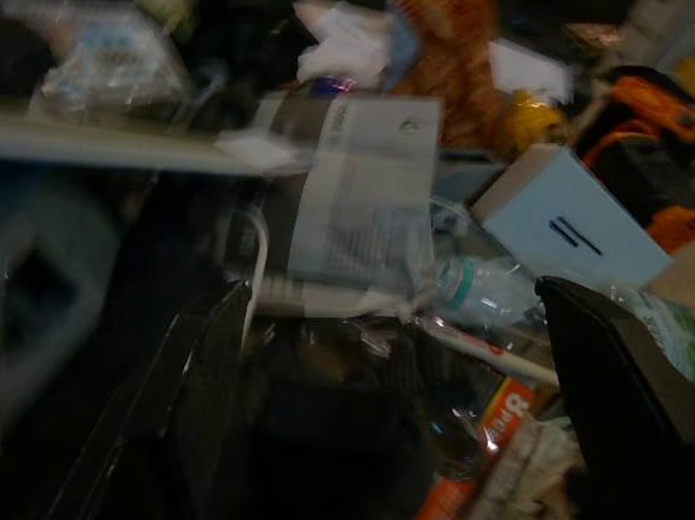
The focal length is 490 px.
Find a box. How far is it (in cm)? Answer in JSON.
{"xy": [549, 211], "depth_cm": 28.5}
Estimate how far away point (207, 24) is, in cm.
33.1
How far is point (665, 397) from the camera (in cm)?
6.9
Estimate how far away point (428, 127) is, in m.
0.294
